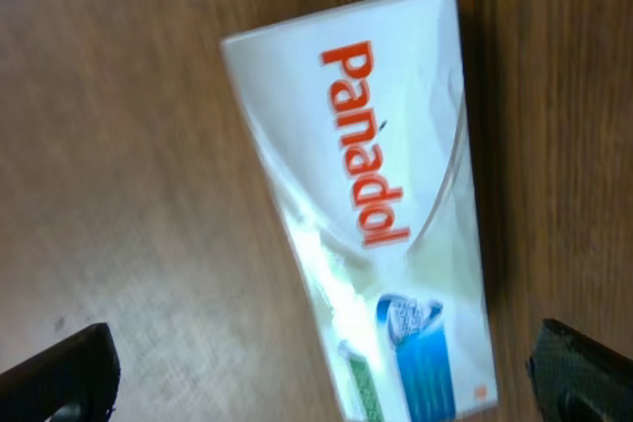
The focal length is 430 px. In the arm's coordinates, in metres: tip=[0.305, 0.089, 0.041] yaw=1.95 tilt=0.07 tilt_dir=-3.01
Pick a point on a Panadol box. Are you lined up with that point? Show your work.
Panadol box: at (365, 193)
Going straight down, the gripper lands at: (324, 269)
Offset right in the picture ~ 0.011 m
Offset up in the picture ~ 0.025 m
Picture right, in the arm's axes = (cos(yaw), sin(yaw)) = (cos(1.95), sin(1.95)) = (-0.370, 0.929)
Picture up, in the arm's axes = (-sin(yaw), cos(yaw)) = (-0.929, -0.370)
Move = offset right * picture right + offset up * picture up = 0.011 * (-0.370, 0.929) + 0.025 * (-0.929, -0.370) = (-0.027, 0.001) m
New position = tip + move = (0.305, 0.089) + (-0.027, 0.001) = (0.278, 0.090) m
Length of the move = sqrt((-0.027)**2 + 0.001**2) = 0.027 m
Lined up (within 0.02 m)? 0.027 >= 0.02, so no
